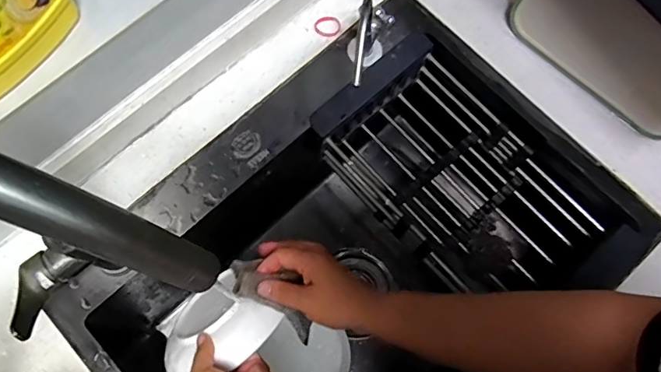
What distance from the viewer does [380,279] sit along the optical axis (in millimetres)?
749

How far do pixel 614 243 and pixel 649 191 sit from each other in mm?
81

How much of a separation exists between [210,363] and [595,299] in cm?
31.7

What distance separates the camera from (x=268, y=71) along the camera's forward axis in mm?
617

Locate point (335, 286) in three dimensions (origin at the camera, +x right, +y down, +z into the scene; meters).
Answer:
(0.004, 0.090, 0.439)

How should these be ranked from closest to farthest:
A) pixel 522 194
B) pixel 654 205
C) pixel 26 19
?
pixel 26 19, pixel 654 205, pixel 522 194

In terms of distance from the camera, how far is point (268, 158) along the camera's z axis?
58.3cm

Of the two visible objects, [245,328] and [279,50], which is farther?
[279,50]

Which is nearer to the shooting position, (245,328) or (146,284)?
(245,328)

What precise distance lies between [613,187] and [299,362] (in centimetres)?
43.8

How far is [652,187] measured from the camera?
1.930 feet

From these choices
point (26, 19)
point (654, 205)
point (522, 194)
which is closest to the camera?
point (26, 19)

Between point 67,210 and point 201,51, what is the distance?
0.426 m

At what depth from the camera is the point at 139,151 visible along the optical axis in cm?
58.5

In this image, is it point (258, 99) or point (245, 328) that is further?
point (258, 99)

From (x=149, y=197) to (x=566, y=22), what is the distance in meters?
0.522

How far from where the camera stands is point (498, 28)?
2.122 ft

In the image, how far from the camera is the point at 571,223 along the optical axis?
637 millimetres

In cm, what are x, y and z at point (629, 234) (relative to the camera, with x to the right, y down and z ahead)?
(33.3, 5.6, 56.5)

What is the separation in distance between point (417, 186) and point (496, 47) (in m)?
0.194

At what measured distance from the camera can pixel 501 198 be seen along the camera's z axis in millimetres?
661

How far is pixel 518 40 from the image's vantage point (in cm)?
64.0

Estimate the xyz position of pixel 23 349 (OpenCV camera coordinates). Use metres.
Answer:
(-0.327, 0.174, 0.503)
